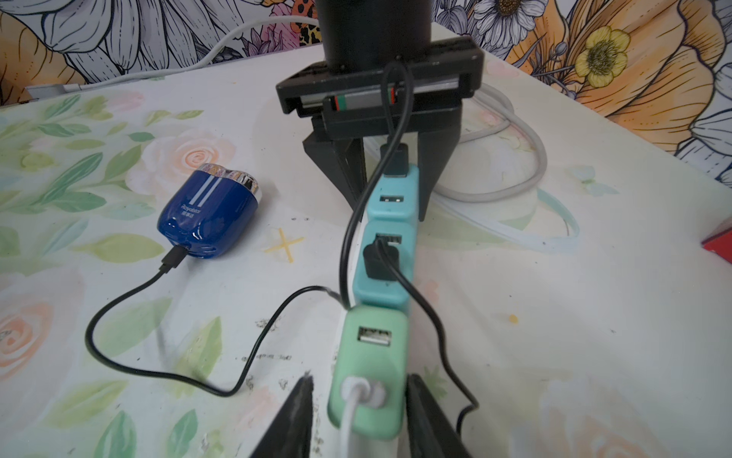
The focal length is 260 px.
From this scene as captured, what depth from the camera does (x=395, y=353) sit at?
91 millimetres

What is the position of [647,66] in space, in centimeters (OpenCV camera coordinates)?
(35.1, -19.7, 31.3)

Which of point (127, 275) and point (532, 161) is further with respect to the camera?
point (532, 161)

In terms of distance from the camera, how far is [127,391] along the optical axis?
0.482ft

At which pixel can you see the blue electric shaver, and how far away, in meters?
(210, 215), 0.179 meters

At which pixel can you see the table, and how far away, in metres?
(574, 337), 0.176 metres

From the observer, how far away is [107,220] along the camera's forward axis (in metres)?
0.209

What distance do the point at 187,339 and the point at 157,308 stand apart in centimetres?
3.3

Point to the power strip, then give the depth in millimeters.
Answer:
[383, 293], 105 millimeters

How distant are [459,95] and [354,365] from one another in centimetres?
12.4

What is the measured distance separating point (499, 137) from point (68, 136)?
1.512ft

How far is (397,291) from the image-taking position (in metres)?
0.106

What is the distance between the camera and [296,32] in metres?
0.439

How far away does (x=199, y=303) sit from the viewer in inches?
6.91

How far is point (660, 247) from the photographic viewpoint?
0.726 ft

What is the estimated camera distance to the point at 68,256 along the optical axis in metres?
0.190

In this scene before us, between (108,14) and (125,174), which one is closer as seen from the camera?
(125,174)

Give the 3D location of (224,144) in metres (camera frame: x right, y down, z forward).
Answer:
(-0.140, -0.092, 0.266)

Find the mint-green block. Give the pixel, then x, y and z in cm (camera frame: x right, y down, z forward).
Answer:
[372, 357], at (0.5, 3.8, 9.0)

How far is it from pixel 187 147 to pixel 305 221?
155 millimetres

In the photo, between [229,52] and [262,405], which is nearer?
[262,405]
